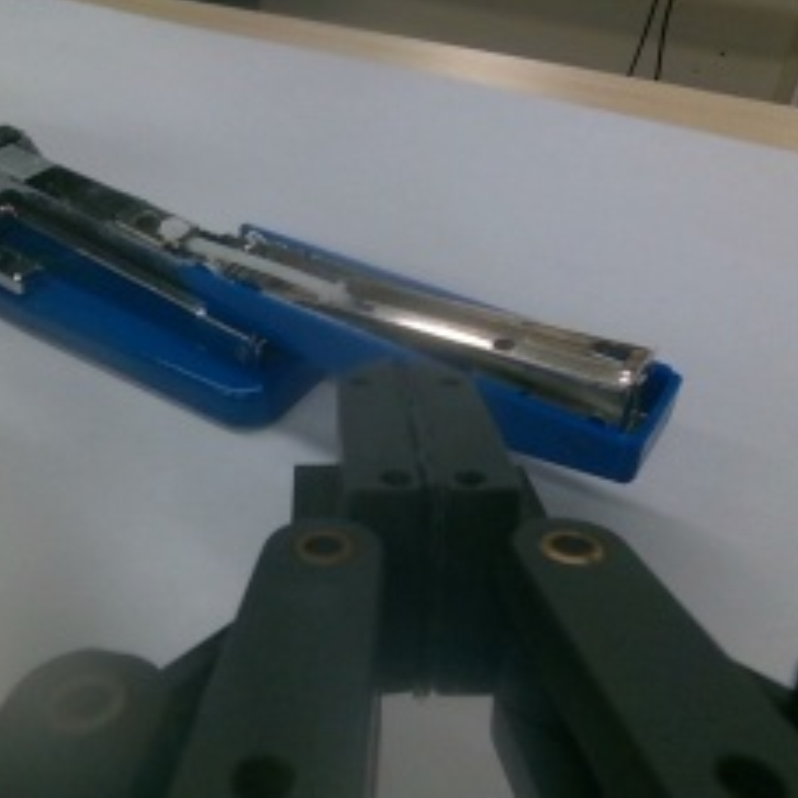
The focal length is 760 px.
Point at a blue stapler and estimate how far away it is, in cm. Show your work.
Position in the image: (225, 316)
Edge pixels: (268, 423), (327, 254)
Span in the image = √((327 − 268)² + (423 − 254)²) = 179 px
Actual span ≈ 4.3 cm
Distance = focal length × actual span ÷ span in the image = 760 × 4.3 ÷ 179 = 18.3 cm
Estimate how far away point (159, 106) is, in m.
0.346
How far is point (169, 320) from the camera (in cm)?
19.9
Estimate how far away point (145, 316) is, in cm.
20.4
